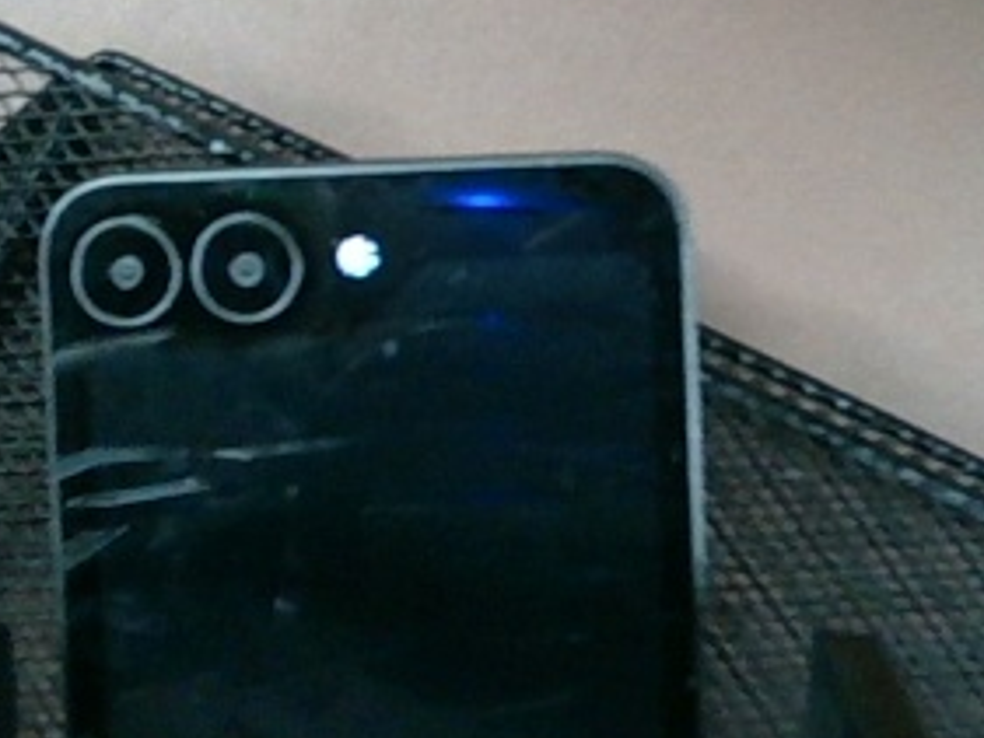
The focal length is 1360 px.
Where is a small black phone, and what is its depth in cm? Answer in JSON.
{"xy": [376, 526], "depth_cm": 15.3}
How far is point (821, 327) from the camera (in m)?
0.232
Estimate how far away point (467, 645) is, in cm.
15.2
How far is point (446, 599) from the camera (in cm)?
15.2
